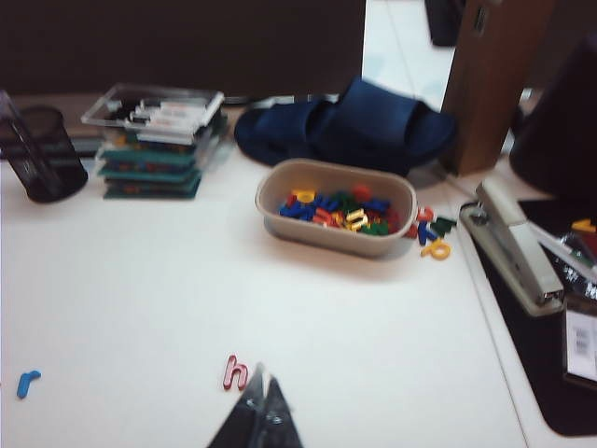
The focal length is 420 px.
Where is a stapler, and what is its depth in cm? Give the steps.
Position in the image: (496, 221)
Endpoints: (476, 190), (553, 312)
Size in the image = √((553 − 476)² + (312 − 190)²) = 144 px
Physical size ≈ 15.6 cm
Distance from the camera = focal length × physical size / size in the image = 420 × 15.6 / 144 = 45.5 cm
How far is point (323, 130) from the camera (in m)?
0.57
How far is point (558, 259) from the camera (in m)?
0.48
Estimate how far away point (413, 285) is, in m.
0.47
